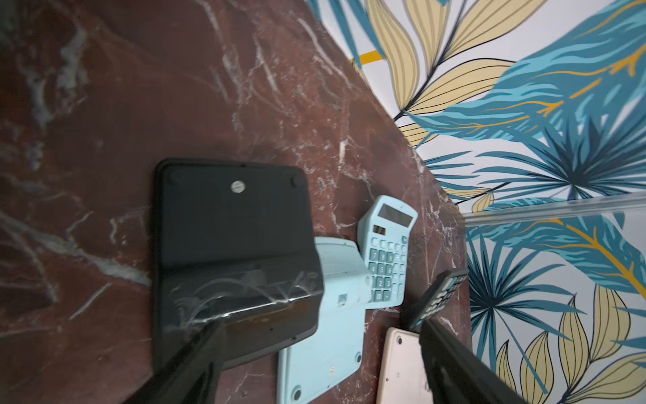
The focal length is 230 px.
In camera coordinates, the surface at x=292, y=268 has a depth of 177 millimeters.
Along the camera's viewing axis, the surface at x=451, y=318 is 552 millimeters out.
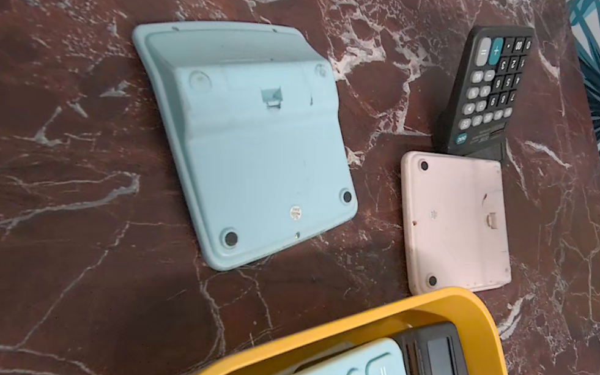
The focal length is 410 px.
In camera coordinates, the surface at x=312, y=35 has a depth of 344 millimeters.
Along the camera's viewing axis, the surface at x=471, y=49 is 334 millimeters out.
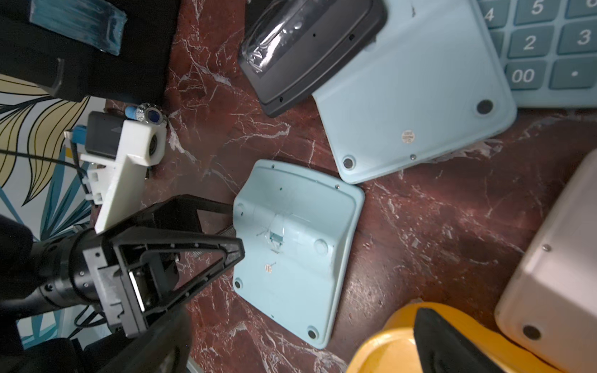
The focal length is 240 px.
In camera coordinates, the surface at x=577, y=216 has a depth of 129 millimeters.
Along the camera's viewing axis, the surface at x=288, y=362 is 250 millimeters out.
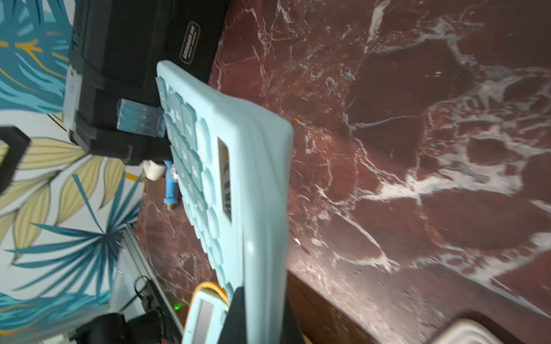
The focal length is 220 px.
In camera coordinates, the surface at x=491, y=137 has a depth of 182 millimeters.
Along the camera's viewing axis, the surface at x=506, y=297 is 174 millimeters out.
